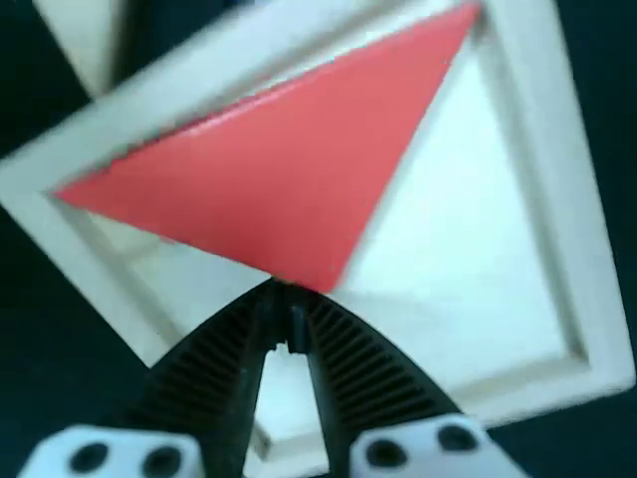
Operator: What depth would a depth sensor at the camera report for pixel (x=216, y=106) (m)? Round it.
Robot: 0.11m.
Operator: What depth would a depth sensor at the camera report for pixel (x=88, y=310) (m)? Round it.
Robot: 0.14m.
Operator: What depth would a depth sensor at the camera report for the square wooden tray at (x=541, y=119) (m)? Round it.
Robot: 0.11m.
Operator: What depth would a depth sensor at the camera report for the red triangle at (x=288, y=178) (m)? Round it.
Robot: 0.12m.
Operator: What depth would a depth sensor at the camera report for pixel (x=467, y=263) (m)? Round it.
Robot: 0.13m.
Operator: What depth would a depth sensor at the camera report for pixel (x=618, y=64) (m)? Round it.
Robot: 0.10m.
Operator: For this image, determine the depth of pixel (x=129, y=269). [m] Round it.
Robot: 0.13m.
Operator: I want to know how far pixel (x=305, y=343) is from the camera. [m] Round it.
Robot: 0.12m.
